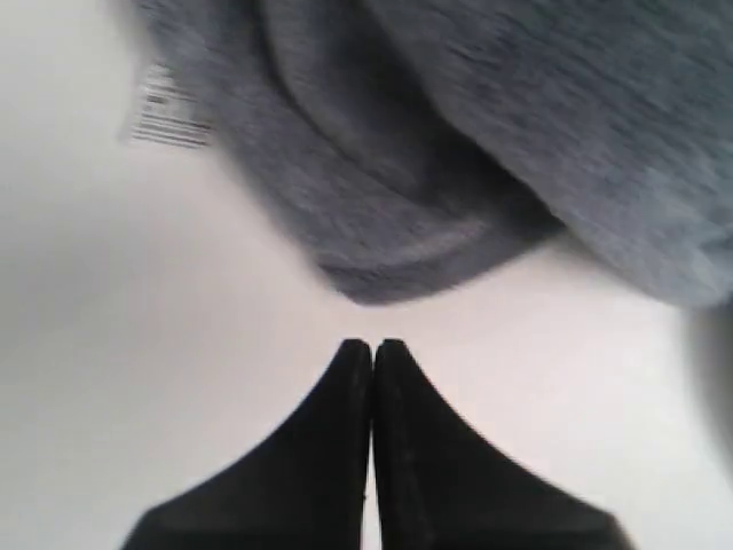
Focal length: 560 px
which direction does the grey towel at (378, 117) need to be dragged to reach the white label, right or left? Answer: left
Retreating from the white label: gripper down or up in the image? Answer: down
